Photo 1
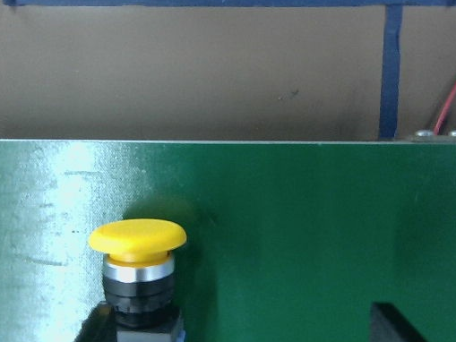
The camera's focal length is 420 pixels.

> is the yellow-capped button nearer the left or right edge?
left
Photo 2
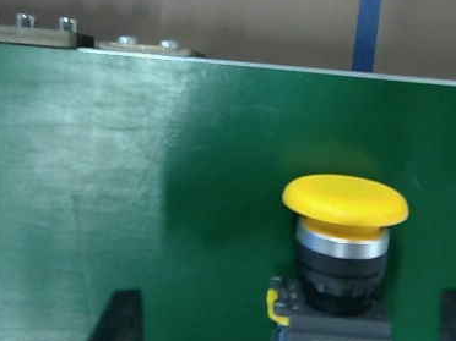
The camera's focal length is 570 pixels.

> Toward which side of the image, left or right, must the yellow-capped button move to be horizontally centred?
left
